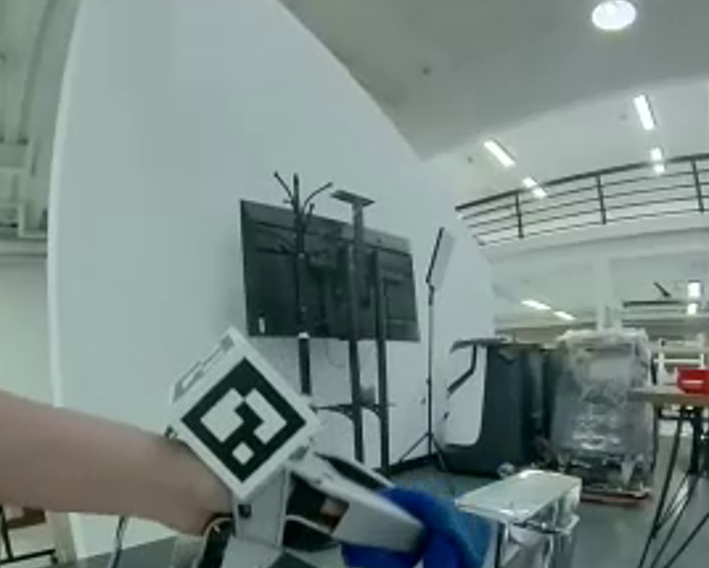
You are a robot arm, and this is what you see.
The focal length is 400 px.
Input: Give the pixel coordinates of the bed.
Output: not in view
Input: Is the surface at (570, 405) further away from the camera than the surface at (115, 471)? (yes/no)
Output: yes
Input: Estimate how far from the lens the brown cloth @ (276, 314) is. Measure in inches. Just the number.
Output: not visible
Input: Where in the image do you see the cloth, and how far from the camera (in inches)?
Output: (432, 537), 9 inches
